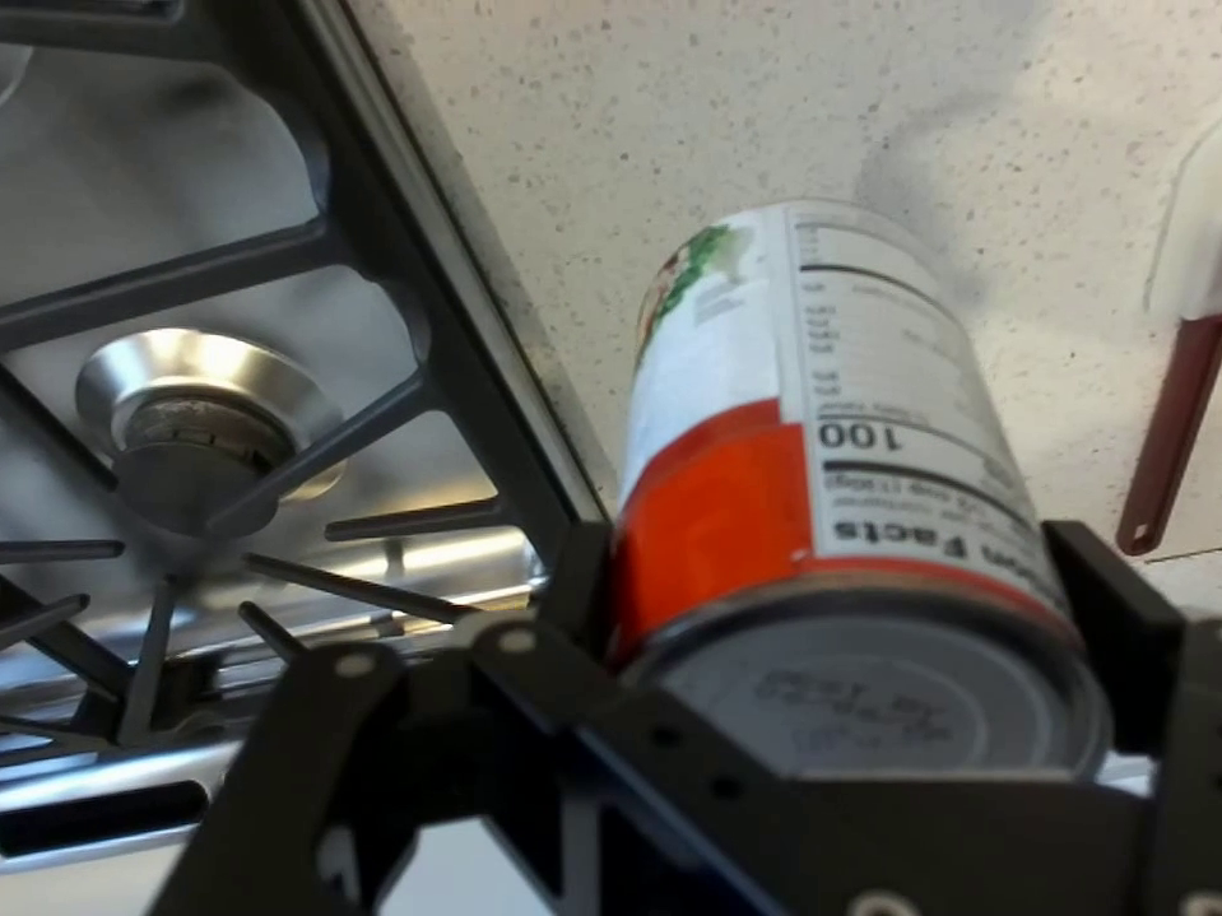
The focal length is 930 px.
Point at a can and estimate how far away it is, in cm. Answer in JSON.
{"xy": [828, 407], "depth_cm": 14.2}
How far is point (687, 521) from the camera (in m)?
0.136
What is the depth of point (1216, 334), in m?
0.354
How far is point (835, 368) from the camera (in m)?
0.148
